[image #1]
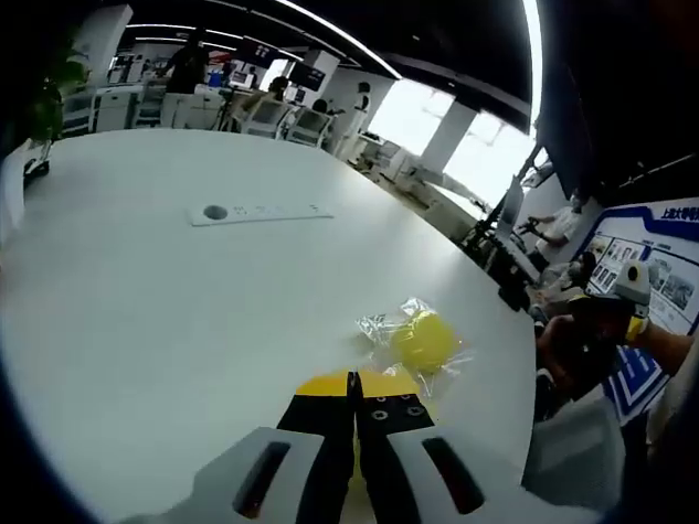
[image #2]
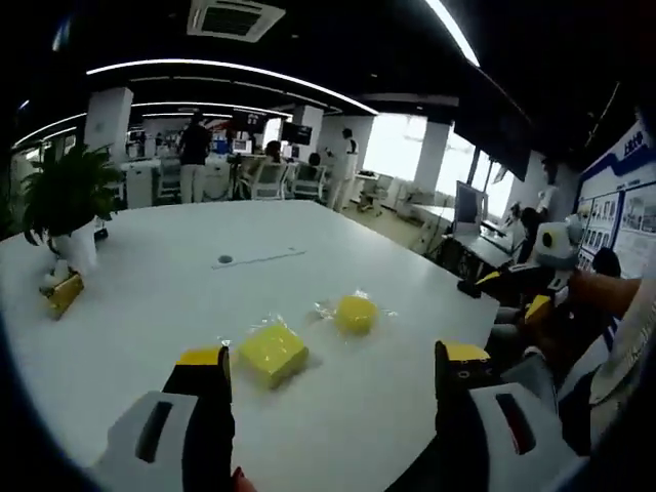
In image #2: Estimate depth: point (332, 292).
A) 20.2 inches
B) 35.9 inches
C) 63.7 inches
A)
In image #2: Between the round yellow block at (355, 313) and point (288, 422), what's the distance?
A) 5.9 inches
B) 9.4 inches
B)
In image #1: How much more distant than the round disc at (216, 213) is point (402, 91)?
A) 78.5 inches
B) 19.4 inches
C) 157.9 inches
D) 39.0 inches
C)
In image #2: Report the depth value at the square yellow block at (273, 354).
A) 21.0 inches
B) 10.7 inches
B)
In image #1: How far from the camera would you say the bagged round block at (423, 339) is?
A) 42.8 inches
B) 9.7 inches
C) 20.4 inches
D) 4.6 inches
B)
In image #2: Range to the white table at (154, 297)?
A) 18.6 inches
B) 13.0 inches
B)
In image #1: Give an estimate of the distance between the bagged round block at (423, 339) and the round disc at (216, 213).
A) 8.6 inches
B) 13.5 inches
B)
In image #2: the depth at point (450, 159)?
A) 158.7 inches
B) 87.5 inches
A)
